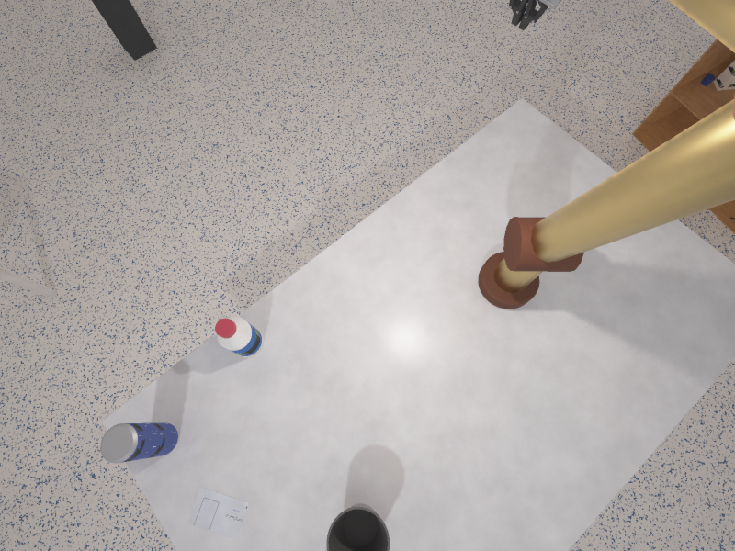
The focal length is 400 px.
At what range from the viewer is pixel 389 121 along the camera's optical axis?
1673 millimetres

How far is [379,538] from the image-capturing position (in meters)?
0.606

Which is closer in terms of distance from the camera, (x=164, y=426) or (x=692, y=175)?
(x=692, y=175)

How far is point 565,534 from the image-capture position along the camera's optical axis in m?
0.635

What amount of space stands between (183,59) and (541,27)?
1.652 m

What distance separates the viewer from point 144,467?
680 mm

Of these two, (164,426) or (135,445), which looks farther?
(164,426)

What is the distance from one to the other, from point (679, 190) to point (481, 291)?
18.69 inches

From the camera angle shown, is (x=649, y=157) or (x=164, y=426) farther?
(x=164, y=426)

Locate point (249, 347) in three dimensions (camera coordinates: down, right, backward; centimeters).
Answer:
(12.4, -20.4, -68.8)

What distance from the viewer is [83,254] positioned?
1490mm

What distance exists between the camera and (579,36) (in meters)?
1.817

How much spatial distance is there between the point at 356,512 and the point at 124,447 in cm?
36.5

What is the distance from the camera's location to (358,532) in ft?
2.093

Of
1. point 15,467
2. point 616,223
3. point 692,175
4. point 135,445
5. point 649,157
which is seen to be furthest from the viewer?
point 15,467

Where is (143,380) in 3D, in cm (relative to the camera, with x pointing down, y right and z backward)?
(35.0, -74.5, -132.7)

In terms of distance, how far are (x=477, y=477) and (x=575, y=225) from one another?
0.452 meters

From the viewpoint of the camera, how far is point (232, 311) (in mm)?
1403

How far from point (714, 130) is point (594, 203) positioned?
0.472 ft

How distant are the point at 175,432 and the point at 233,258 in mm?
867

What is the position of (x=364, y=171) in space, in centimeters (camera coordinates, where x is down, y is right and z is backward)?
(-41.6, -1.3, -159.2)

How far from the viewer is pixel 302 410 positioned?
2.320 feet

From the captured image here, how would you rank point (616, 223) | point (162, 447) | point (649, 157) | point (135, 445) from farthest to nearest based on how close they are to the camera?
point (162, 447) > point (135, 445) > point (616, 223) > point (649, 157)
